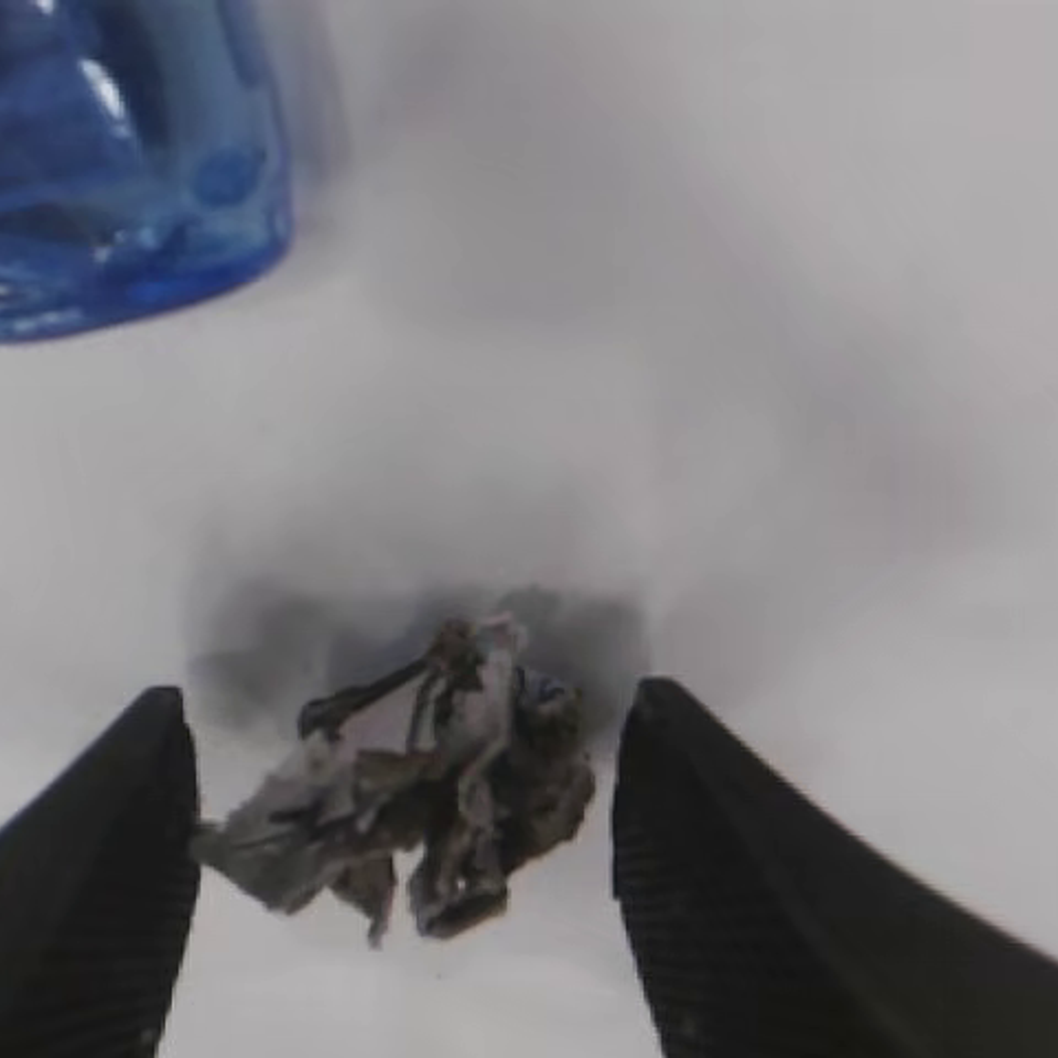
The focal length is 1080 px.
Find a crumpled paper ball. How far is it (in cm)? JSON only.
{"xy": [406, 816], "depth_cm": 10.8}
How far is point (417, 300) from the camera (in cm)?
10.3
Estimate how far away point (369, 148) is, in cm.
9.7
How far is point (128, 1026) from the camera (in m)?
0.093
